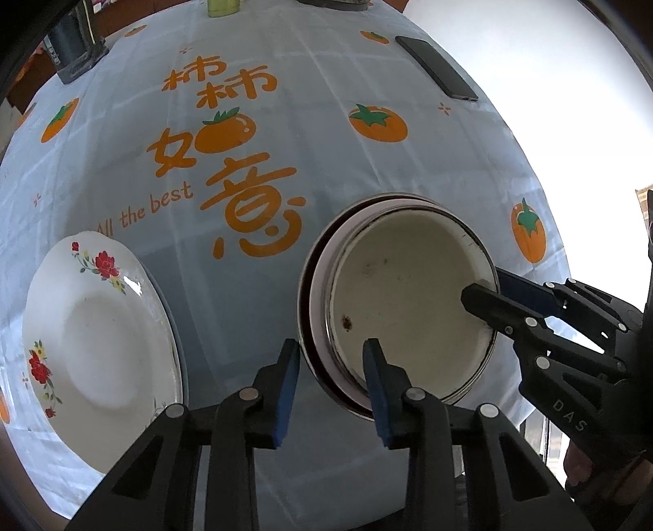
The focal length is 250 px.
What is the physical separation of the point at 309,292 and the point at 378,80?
0.909 feet

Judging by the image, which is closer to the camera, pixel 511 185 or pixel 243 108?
pixel 243 108

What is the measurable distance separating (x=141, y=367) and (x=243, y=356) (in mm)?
77

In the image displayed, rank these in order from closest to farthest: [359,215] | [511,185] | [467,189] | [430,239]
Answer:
[359,215]
[430,239]
[467,189]
[511,185]

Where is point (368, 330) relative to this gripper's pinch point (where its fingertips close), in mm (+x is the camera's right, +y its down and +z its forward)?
(25, -4, 25)

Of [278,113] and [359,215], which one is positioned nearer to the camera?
[359,215]

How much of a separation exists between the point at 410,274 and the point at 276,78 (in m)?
0.241

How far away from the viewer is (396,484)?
165 millimetres

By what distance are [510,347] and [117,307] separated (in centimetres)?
35.0

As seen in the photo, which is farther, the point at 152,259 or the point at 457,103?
the point at 457,103

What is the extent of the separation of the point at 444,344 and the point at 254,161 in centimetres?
19.5

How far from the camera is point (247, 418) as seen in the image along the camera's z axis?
65 mm

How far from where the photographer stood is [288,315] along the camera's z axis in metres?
0.170

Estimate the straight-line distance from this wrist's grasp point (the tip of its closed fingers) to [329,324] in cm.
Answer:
2.9

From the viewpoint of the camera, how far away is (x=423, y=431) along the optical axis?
0.056 m

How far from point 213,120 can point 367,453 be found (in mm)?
317

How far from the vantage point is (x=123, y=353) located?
127 mm

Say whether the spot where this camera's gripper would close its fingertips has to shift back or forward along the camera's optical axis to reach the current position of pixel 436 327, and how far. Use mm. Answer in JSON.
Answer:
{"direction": "forward", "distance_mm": 22}

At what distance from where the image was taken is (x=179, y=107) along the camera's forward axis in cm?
17.4

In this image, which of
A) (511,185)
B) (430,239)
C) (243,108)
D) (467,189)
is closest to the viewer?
(430,239)

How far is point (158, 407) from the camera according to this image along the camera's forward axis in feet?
0.383

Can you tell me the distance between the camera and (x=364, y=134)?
0.670 ft

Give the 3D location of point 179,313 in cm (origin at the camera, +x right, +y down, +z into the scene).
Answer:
(-10.6, 2.3, 15.4)

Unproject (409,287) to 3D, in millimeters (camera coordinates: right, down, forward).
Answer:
(53, 4, 159)

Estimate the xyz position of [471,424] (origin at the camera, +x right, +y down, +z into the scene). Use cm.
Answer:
(4.5, 4.5, 6.1)

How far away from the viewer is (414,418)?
6.6 cm

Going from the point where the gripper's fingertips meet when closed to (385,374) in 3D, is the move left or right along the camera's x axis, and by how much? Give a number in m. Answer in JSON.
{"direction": "right", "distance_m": 0.021}
